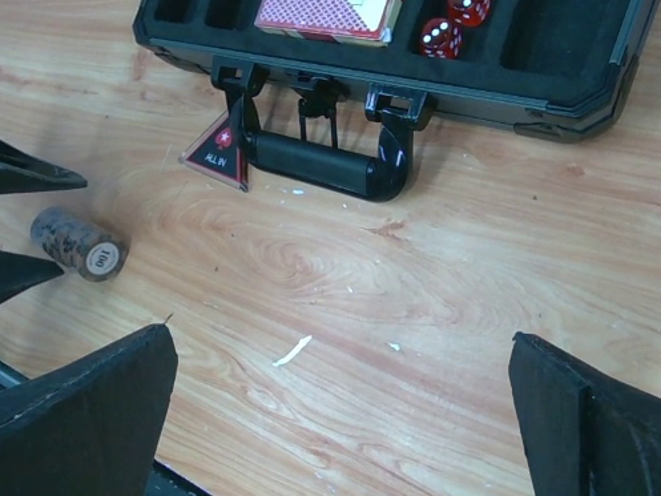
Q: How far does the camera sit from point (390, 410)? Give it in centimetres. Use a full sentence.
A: The camera sees point (390, 410) at a depth of 32.8 centimetres.
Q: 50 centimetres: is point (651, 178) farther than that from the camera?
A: Nope.
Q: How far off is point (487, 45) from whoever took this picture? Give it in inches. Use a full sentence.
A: Measured from the camera, point (487, 45) is 11.2 inches away.
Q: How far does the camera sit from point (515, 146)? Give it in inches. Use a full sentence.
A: In this image, the depth of point (515, 146) is roughly 12.6 inches.
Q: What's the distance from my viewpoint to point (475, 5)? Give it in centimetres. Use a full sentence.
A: The range from the camera to point (475, 5) is 29.8 centimetres.
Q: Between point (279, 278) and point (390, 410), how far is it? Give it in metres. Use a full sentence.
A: Measured point to point, point (390, 410) and point (279, 278) are 0.115 metres apart.
